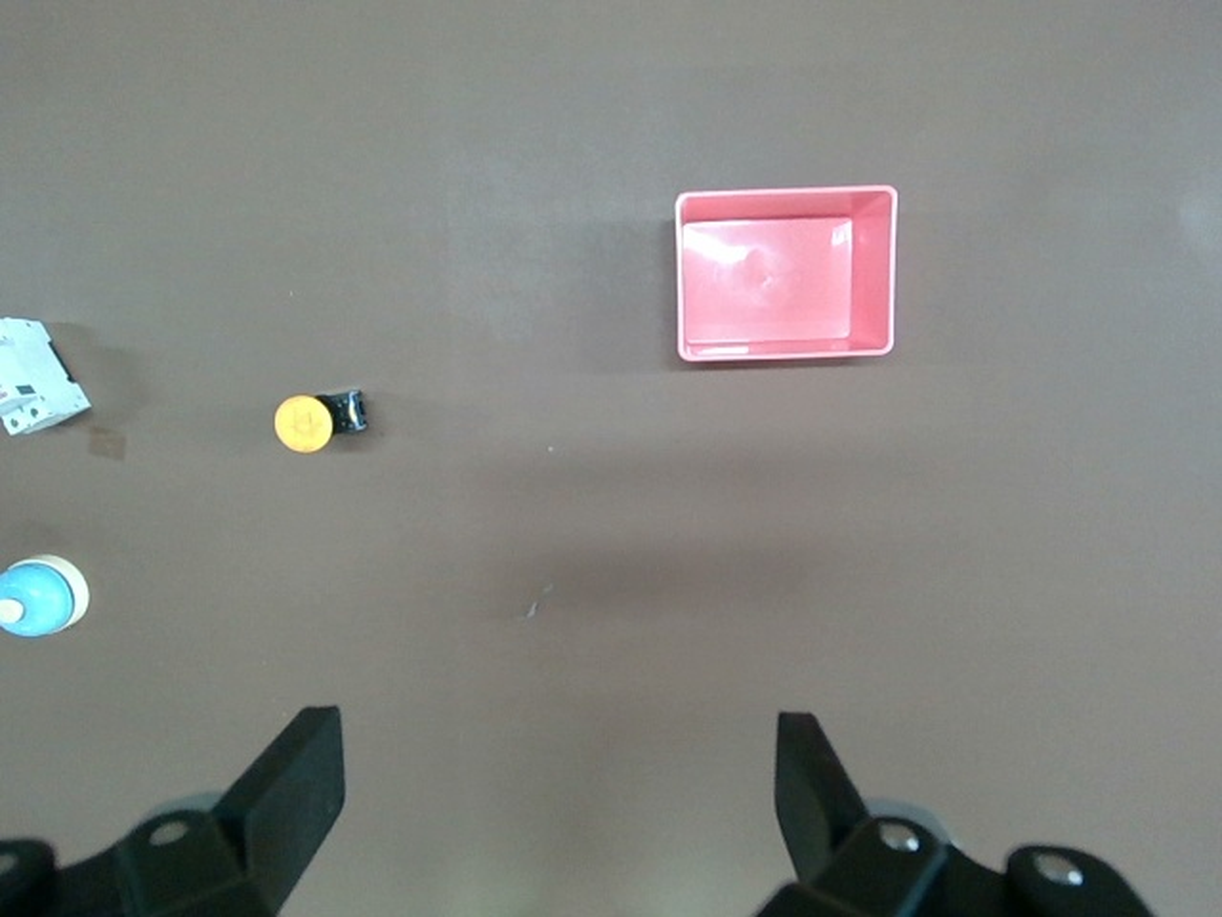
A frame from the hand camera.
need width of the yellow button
The yellow button: about 1.6 inches.
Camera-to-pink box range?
21.8 inches or so.
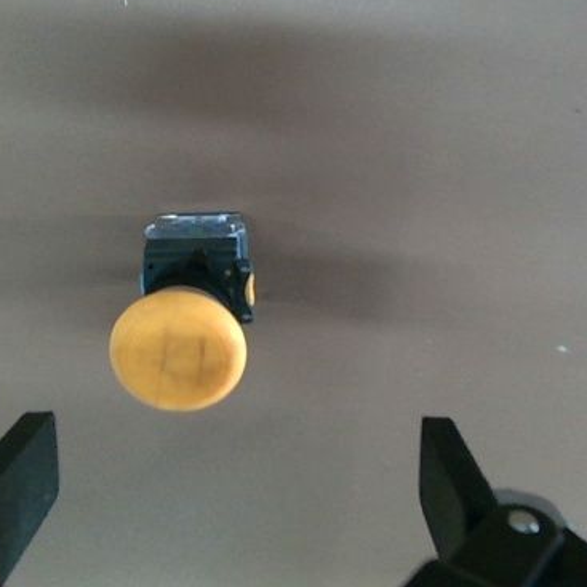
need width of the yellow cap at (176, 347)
The yellow cap at (176, 347): about 1.5 inches.
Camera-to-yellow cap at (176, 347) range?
6.8 inches or so.
